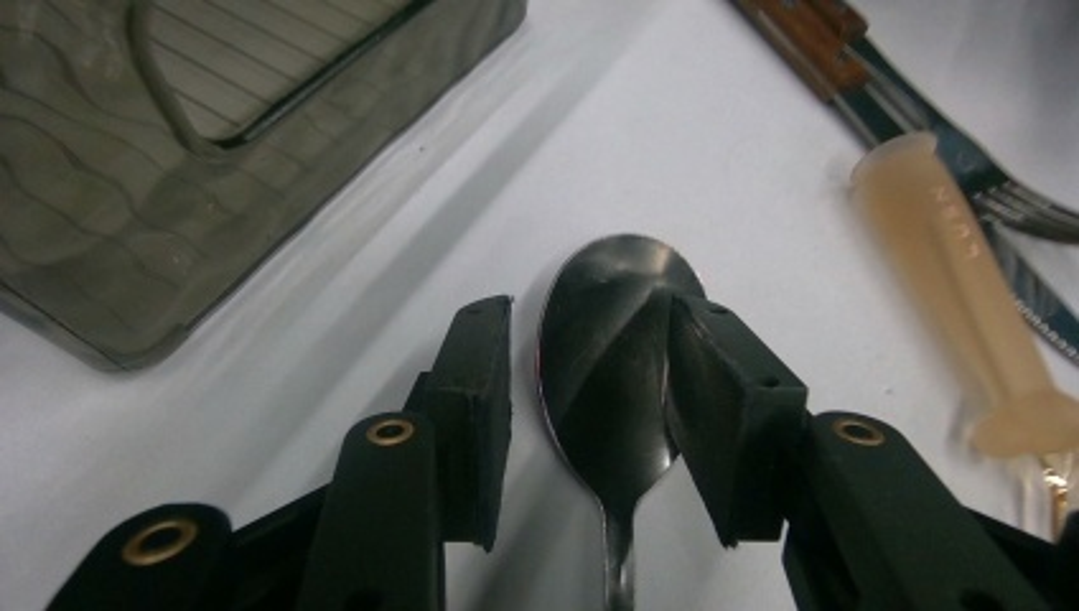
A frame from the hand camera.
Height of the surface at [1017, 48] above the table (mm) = 0
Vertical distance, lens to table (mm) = 109
